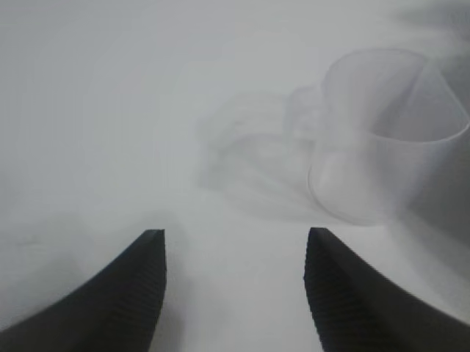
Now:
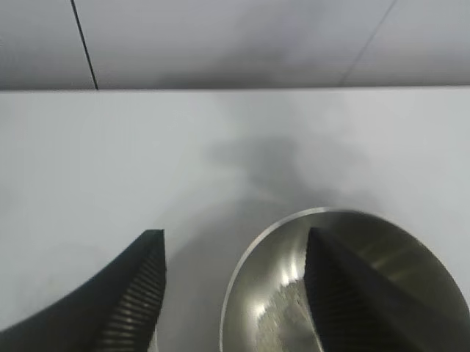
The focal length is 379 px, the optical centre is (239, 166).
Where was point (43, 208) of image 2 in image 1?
[223, 81]
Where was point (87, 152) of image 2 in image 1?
[262, 44]
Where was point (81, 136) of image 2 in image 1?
[255, 33]
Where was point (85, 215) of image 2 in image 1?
[269, 87]
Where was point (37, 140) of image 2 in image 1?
[211, 36]
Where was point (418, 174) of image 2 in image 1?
out of view
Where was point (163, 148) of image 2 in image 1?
[344, 41]
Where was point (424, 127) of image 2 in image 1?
out of view
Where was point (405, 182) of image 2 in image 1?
out of view
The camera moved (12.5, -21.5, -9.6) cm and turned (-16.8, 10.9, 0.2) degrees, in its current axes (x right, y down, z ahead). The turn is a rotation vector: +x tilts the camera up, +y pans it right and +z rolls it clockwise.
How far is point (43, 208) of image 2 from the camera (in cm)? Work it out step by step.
Match in image 1: (223, 81)
Lens distortion: small
Corrected for the turn = (223, 81) rotated by (16.8, -10.9, -0.2) degrees = (142, -53)
Parallax in y = -53 - 208 = -261 px
Pixels from centre = -53 - 166 = -219 px
Depth = (focal length * move down - pixels from centre * move ahead) / parallax = (379 * (-21.5) - (-219) * (-9.6)) / (-261) = (-8148.5 - 2102.4) / (-261) = -10250.9 / (-261) = 39.3 cm
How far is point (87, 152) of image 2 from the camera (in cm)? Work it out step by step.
Match in image 1: (262, 44)
Lens distortion: small
Corrected for the turn = (262, 44) rotated by (16.8, -10.9, -0.2) degrees = (186, -98)
Parallax in y = -98 - 152 = -250 px
Pixels from centre = -98 - 166 = -264 px
Depth = (focal length * move down - pixels from centre * move ahead) / parallax = (379 * (-21.5) - (-264) * (-9.6)) / (-250) = (-8148.5 - 2534.4) / (-250) = -10682.9 / (-250) = 42.7 cm
